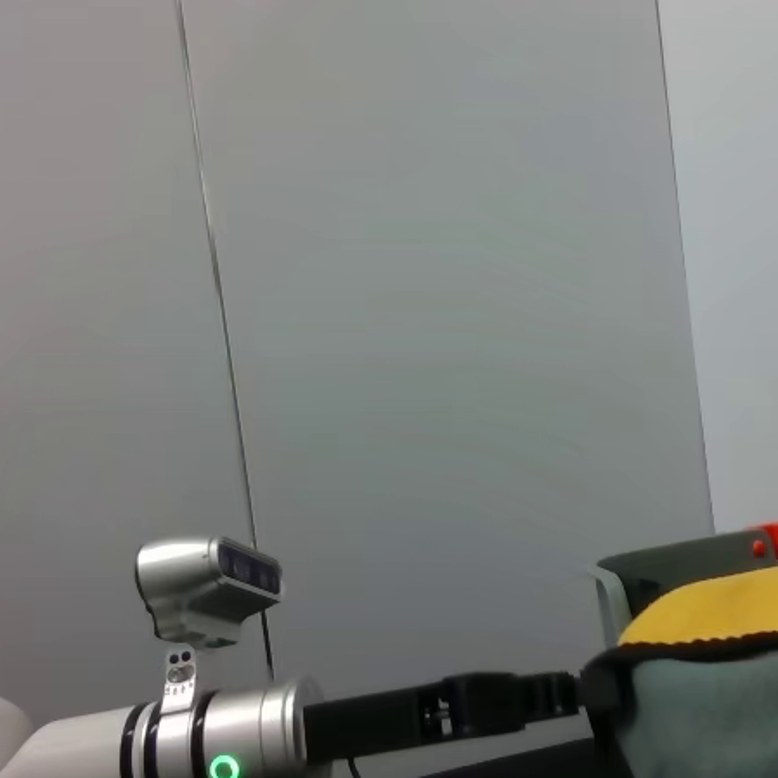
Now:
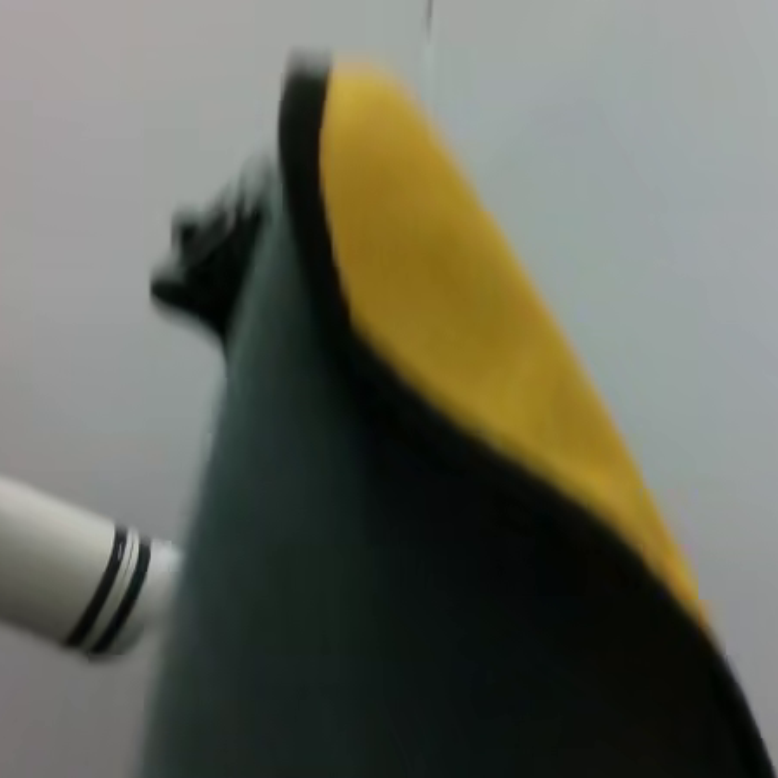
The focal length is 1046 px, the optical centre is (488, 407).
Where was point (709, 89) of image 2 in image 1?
out of view
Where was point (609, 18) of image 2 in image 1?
out of view
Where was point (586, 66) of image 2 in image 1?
out of view
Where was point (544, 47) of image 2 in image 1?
out of view
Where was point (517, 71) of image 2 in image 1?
out of view
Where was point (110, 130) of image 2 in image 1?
out of view
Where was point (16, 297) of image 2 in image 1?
out of view
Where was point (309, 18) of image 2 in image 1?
out of view
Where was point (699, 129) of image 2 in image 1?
out of view
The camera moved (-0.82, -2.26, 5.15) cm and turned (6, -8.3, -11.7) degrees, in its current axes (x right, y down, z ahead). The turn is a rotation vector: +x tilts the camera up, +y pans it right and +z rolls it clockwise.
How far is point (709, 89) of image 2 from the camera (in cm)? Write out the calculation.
In image 1: out of view, so can't triangulate
Depth ~ 89.1 cm
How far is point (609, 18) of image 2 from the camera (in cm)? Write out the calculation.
In image 1: out of view, so can't triangulate
Depth ~ 86.9 cm
